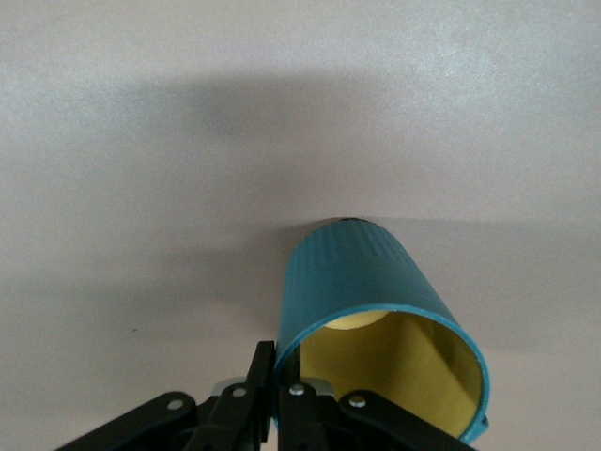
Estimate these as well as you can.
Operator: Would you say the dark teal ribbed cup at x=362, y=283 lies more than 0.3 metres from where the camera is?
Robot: nope
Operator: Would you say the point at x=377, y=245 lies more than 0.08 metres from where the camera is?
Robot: yep
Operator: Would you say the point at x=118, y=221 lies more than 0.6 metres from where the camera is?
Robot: nope
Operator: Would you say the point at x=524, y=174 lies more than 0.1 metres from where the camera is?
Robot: yep
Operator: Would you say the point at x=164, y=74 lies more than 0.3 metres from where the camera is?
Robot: nope
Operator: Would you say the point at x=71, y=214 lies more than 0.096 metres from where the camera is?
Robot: yep
